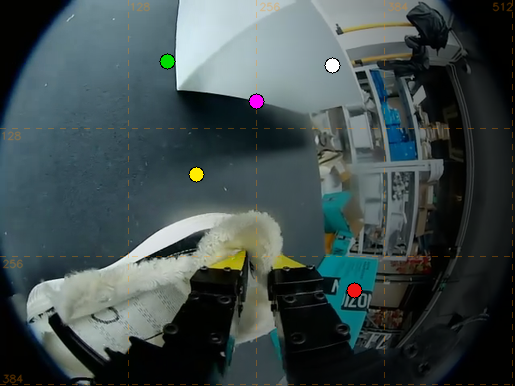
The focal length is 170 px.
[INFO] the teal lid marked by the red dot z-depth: 27.5 centimeters
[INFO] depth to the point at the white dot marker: 12.4 centimeters
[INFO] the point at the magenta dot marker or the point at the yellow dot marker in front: the point at the yellow dot marker
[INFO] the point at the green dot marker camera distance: 12.0 centimeters
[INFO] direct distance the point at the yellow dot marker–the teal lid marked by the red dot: 37.1 centimeters
